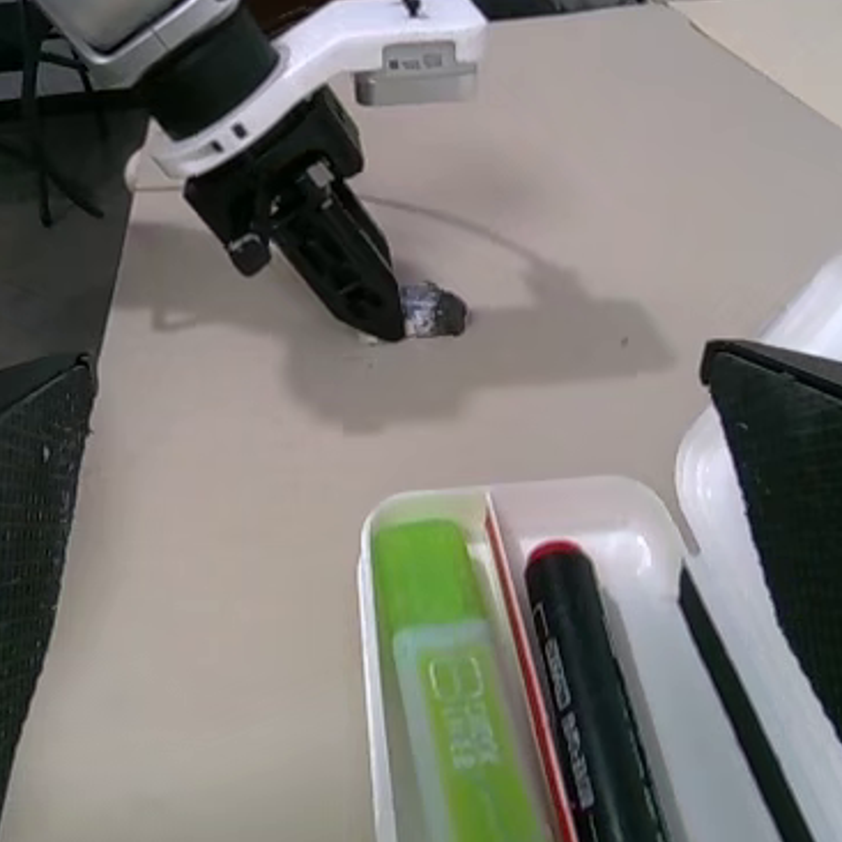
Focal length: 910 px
the lid at (x=426, y=585) est. width - 2.5 centimeters
spatial distance the lid at (x=426, y=585) to the green marker at (x=484, y=824) - 6.2 centimeters
the lid at (x=426, y=585) z distance from camera - 24.0 centimeters
